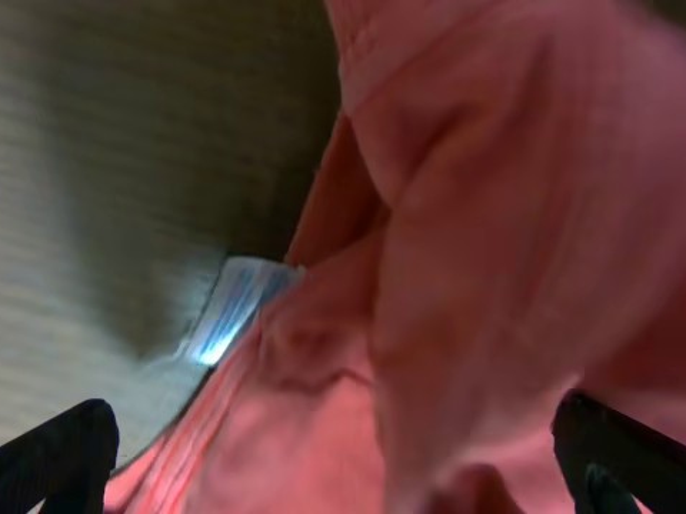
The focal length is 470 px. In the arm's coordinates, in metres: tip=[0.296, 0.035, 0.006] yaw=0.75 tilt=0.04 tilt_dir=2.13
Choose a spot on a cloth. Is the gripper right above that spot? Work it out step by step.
Cloth: at (333, 464)
Going straight down, the gripper lands at: (331, 395)
Gap right in the picture ≈ 0.001 m
Gap up in the picture ≈ -0.021 m
Picture right, in the arm's axes = (cos(yaw), sin(yaw)) = (cos(0.75), sin(0.75)) = (0.732, 0.682)
Picture up, in the arm's axes = (-sin(yaw), cos(yaw)) = (-0.682, 0.732)
Move = gap right * picture right + gap up * picture up = 0.001 * (0.732, 0.682) + (-0.021) * (-0.682, 0.732) = (0.015, -0.015) m
Goal = tip + move = (0.296, 0.035) + (0.015, -0.015) = (0.311, 0.020) m
Distance to move = sqrt(0.015^2 + (-0.015)^2) = 0.021 m
Lined up (within 0.02 m)? 0.021 >= 0.02, so no
